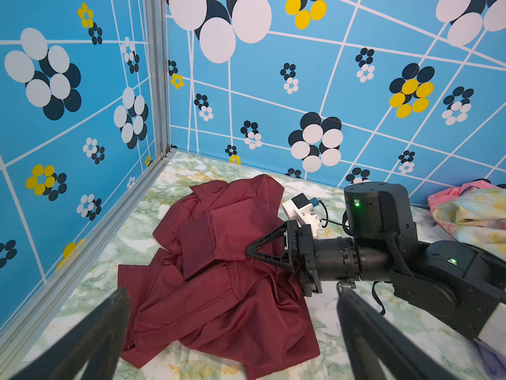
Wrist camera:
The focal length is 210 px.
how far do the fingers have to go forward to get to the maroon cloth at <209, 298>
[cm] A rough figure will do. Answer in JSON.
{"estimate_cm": 14}
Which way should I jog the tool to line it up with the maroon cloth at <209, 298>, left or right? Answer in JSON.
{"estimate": "left"}
